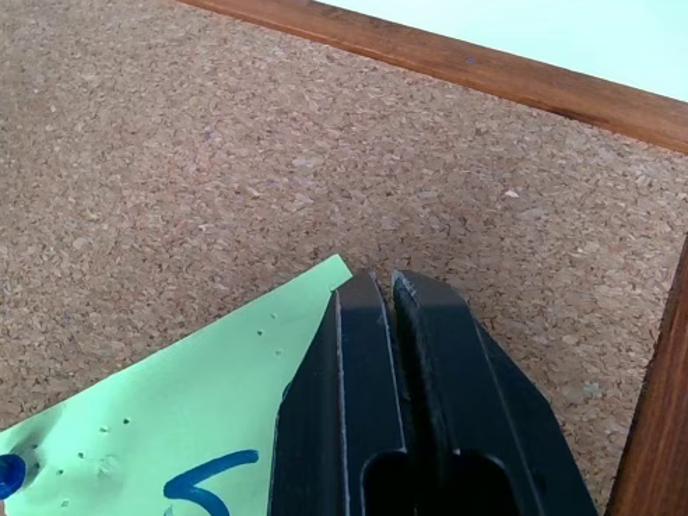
Distance (point (134, 368), the green note @ (157, 491)): 1 inch.
the green note @ (157, 491) depth from viewpoint: 4 inches.
distance from point (267, 21) to point (304, 55): 1 inch.
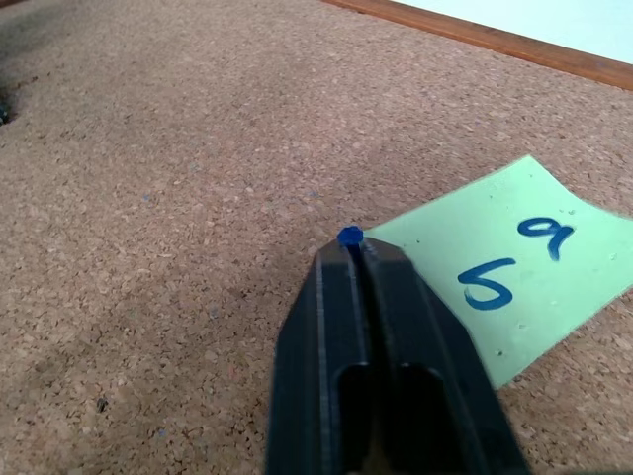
Distance (the green note @ (504, 266), point (610, 294)): 1 inch.
point (45, 177) depth from viewpoint: 5 inches.
distance from point (225, 47) to the blue pushpin @ (349, 237): 6 inches.
